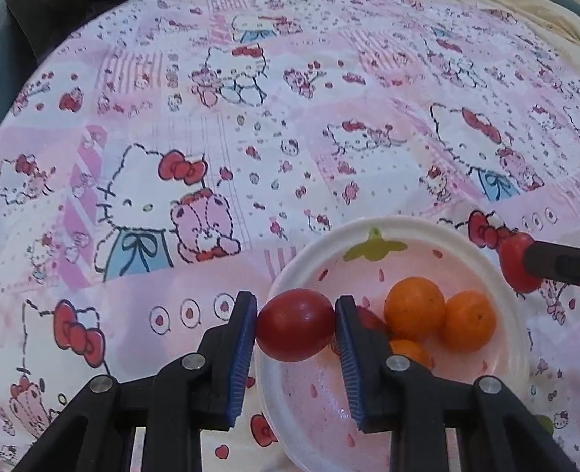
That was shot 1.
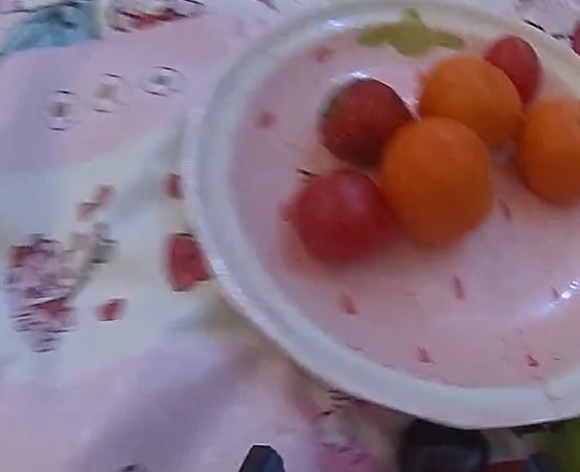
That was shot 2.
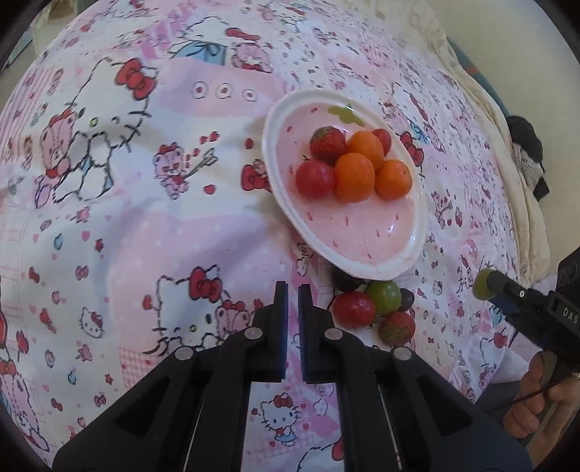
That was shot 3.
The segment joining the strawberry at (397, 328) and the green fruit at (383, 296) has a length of three centimetres.
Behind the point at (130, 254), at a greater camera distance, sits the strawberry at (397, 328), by six centimetres.
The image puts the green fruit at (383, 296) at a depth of seventeen centimetres.
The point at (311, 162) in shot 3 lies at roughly seventeen centimetres from the camera.
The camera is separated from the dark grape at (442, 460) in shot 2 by thirteen centimetres.
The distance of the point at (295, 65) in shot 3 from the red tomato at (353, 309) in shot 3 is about twenty-six centimetres.
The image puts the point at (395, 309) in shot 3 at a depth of seventeen centimetres.
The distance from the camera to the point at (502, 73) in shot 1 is thirty-eight centimetres.
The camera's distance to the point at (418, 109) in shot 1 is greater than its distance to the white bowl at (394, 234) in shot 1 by eight centimetres.
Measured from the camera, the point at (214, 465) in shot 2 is thirteen centimetres away.
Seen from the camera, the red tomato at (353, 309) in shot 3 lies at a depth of sixteen centimetres.
